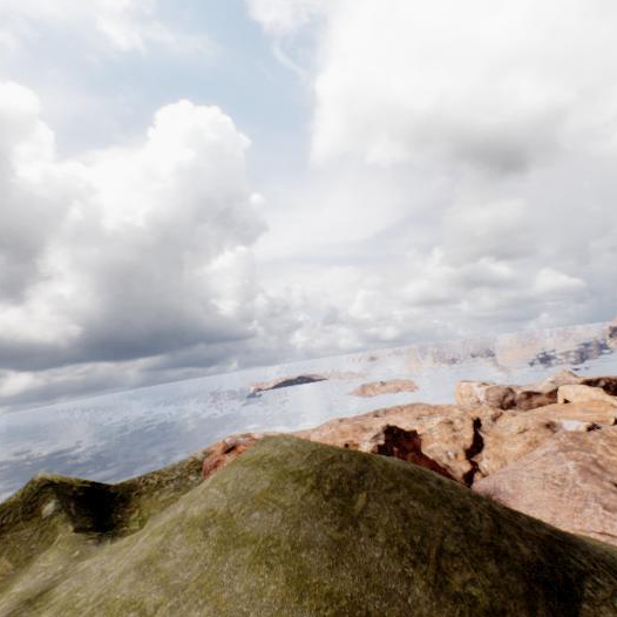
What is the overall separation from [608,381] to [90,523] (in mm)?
94170

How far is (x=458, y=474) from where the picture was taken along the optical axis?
40.6m

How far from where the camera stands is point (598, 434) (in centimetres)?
4112

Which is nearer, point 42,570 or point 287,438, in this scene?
point 287,438

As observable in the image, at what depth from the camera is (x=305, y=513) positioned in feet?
39.7

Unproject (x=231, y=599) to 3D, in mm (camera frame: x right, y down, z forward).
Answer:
(-2106, 8103, 9832)

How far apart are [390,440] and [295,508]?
2085cm

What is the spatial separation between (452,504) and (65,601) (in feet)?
49.9

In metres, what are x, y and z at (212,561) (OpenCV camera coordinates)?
(-2.99, 8.03, 11.29)

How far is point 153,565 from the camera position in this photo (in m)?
12.1

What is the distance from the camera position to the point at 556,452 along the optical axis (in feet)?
121

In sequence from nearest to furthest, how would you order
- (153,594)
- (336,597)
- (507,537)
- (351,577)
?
(336,597), (351,577), (153,594), (507,537)

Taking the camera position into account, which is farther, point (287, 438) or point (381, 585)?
point (287, 438)

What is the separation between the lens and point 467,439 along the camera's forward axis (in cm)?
4908

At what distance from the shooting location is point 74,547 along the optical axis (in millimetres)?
20820

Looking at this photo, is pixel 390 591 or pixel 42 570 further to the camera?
pixel 42 570

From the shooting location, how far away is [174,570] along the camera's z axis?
11550 millimetres

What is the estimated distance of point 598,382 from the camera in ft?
255

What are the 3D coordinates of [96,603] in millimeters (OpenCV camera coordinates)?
(-6830, 9628, 11566)

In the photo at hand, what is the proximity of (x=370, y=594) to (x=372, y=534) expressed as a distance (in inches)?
78.8

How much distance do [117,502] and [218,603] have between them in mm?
23004

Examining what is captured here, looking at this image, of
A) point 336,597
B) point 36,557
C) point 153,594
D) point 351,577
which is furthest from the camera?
point 36,557

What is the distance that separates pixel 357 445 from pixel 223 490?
16988 millimetres
